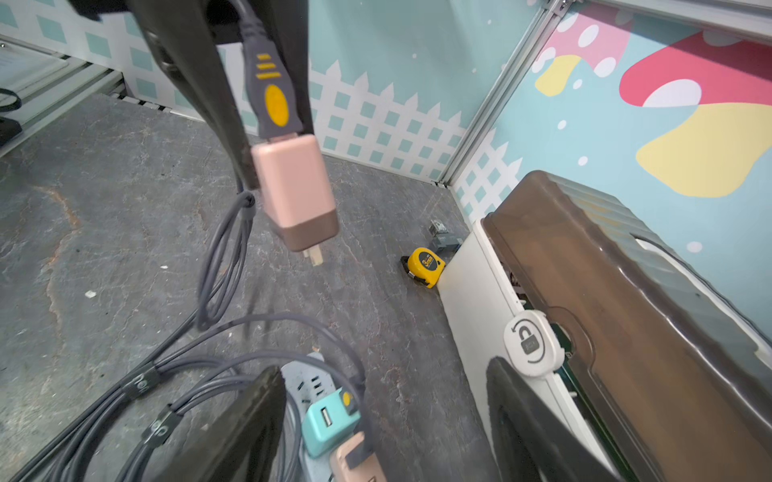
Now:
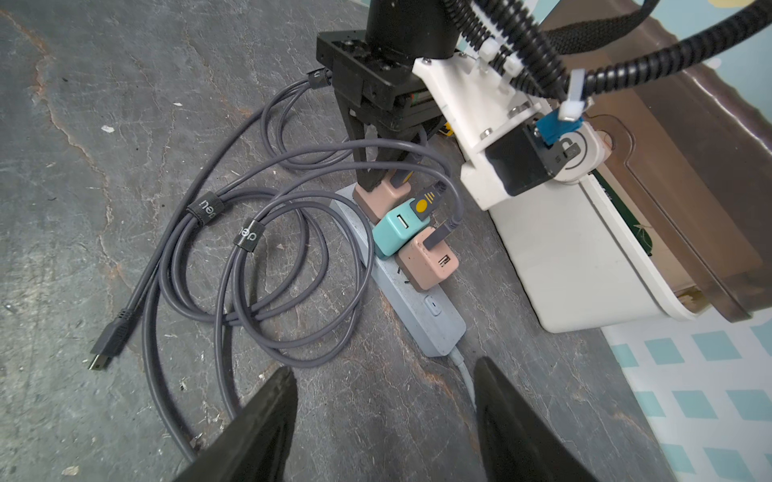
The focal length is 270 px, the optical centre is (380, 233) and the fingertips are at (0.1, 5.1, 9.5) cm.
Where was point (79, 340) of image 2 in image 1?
out of view
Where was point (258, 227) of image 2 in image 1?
[173, 418]
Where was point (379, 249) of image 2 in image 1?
[306, 445]
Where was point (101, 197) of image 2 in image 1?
[48, 366]
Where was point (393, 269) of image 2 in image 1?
[323, 476]
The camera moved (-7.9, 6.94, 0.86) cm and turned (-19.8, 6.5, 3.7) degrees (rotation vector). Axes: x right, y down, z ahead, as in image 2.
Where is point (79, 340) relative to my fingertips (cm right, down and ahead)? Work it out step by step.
Same point in image 1: out of view, so can't triangulate
Depth by eye ≈ 16.7 cm
Right of the camera ≈ -18.6 cm
Down from the camera ≈ 6.2 cm
Offset = (right, down, depth) - fingertips = (-18.6, 6.2, 16.7) - (0.1, 5.1, 9.5) = (-18.7, 1.1, 7.2) cm
Between the fingers? no
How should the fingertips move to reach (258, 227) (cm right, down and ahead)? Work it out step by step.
Same point in image 1: (173, 418)
Lens distortion: small, but non-square pixels can throw off triangulation
Depth by eye ≈ 20.3 cm
Right of the camera = (x - centre x) · depth / focal length = (258 - 380) · 20.3 / 270 = -9.2 cm
Down from the camera = (y - centre y) · depth / focal length = (227 - 233) · 20.3 / 270 = -0.5 cm
Offset = (right, down, depth) - fingertips = (-9.2, -0.5, 20.3) - (0.1, 5.1, 9.5) = (-9.3, -5.6, 10.8) cm
Between the fingers? no
